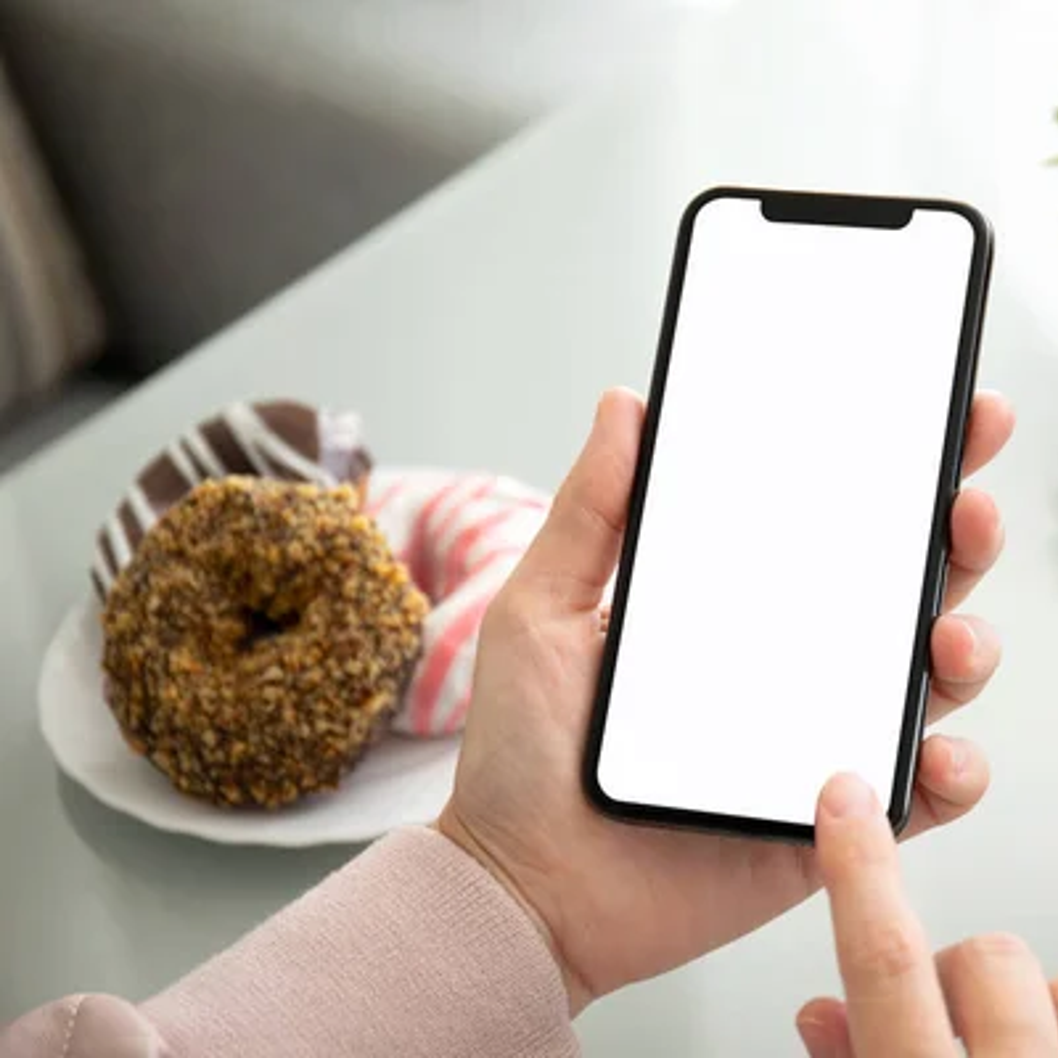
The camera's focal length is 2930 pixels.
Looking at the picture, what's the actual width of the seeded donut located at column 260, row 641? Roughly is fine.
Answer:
About 4 inches
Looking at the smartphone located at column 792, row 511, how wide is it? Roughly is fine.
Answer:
About 3 inches
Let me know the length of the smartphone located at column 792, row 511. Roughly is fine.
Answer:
About 6 inches
